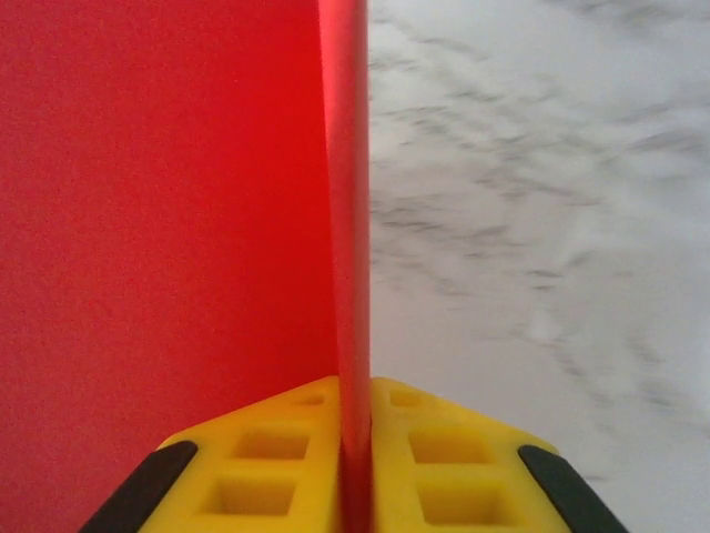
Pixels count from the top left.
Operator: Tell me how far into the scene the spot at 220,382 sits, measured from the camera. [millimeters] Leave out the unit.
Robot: 115
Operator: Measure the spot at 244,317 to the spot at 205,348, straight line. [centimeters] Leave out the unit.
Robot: 1.4
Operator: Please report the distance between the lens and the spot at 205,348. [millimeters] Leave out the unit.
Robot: 115
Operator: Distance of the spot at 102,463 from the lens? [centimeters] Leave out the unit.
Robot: 11.9
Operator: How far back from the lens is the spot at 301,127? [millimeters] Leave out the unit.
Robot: 107
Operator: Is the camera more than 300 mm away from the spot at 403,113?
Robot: No.
